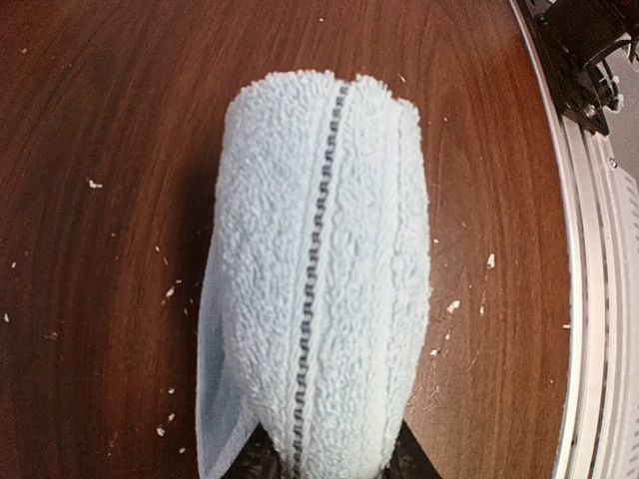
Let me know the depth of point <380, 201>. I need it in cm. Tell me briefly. It's about 7.2 cm away.
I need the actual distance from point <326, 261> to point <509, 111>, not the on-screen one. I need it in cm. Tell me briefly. It comes to 18.5 cm.
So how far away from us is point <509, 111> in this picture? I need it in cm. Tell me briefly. About 18.1 cm.
